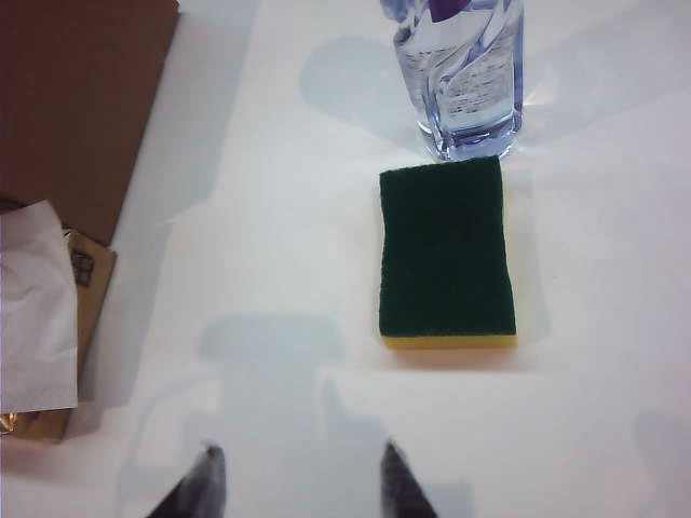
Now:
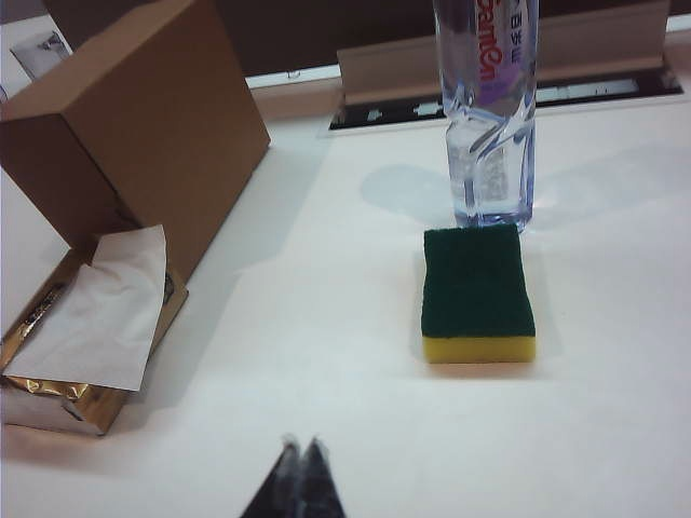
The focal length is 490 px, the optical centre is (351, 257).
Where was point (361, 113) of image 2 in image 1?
out of view
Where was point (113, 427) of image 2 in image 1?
[69, 429]
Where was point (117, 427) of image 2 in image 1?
[72, 429]
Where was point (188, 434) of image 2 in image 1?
[144, 439]
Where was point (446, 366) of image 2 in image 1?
[415, 353]
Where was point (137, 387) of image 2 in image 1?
[74, 403]
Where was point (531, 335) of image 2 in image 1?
[511, 333]
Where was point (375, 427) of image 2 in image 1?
[337, 433]
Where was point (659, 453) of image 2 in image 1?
[650, 468]
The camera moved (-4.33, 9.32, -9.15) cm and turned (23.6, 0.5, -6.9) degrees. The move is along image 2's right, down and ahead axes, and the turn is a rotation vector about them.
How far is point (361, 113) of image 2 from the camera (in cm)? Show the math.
Match in image 1: out of view, so can't triangulate
Depth ≈ 60.5 cm
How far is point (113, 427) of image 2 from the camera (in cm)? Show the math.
Match in image 1: (69, 429)
Lens distortion: small
Corrected for the turn = (69, 429) rotated by (-23.6, -0.5, 6.9) degrees = (-51, 662)
Shift in y = 662 − 427 = 235 px
Pixels from centre = 662 − 257 = 405 px
Depth = (focal length × move down − pixels from centre × move ahead) / shift = (490 × 9.32 − 405 × (-9.15)) / 235 = (4566.8 − (-3705.75)) / 235 = 8272.55 / 235 = 35.2 cm
